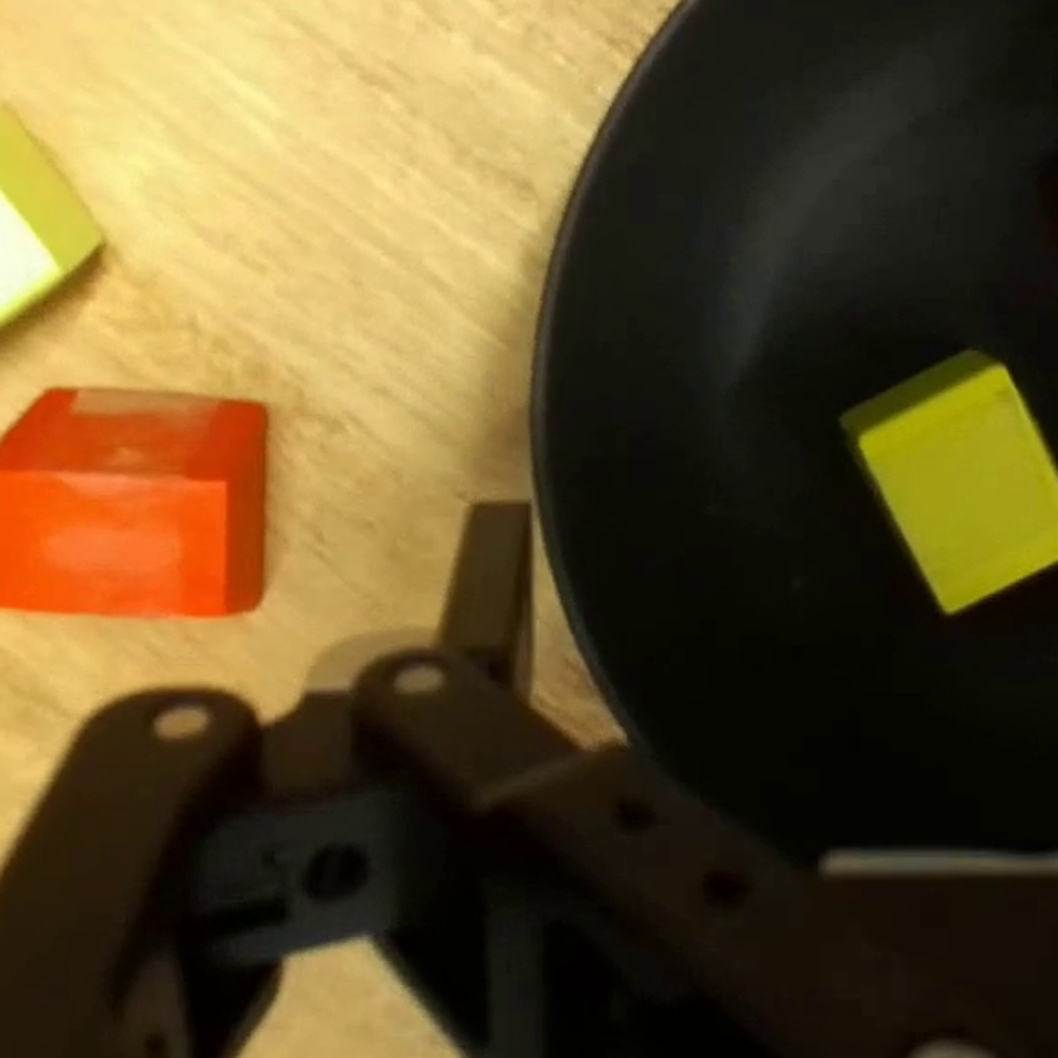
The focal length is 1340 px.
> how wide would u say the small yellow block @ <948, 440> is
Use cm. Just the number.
2.9
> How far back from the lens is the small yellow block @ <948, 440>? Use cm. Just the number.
22.8
